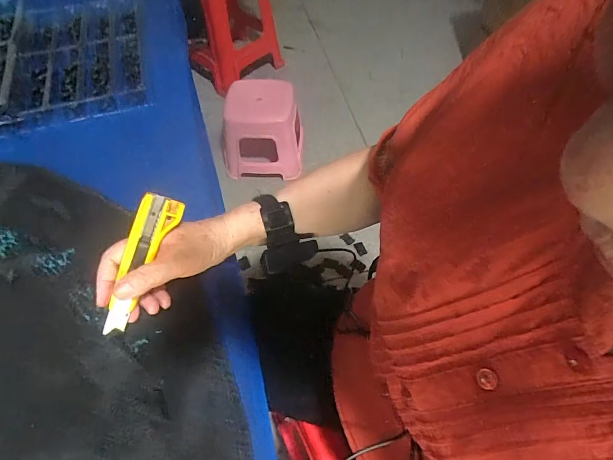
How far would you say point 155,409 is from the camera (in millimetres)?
362

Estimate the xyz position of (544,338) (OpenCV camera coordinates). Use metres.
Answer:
(0.136, 0.061, 0.208)

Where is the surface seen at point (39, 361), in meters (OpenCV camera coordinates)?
(-0.282, 0.138, 0.386)

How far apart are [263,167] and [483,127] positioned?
121.4 cm

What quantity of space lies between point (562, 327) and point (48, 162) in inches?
28.79

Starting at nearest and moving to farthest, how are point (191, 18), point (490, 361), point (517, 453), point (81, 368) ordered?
point (517, 453) < point (490, 361) < point (81, 368) < point (191, 18)

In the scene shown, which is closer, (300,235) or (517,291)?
(517,291)

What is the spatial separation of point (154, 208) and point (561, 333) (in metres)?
0.348

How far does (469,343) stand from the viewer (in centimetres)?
24.1

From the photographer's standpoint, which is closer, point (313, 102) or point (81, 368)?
point (81, 368)

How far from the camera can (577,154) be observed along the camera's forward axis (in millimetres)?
203

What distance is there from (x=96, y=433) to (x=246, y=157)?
114.5 centimetres

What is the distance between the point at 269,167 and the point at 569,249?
4.205 feet

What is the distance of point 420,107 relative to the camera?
33.0 centimetres

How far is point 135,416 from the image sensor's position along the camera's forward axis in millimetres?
359

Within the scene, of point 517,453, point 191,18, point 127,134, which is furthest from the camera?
point 191,18

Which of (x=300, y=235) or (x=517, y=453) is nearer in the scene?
(x=517, y=453)

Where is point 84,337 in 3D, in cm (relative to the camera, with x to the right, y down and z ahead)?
(-24.3, 11.7, 40.0)

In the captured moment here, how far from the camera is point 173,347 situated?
40.2 centimetres

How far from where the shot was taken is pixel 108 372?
376 millimetres

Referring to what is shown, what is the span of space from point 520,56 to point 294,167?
49.02 inches

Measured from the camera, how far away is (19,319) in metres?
0.414

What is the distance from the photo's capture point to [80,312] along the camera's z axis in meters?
0.418
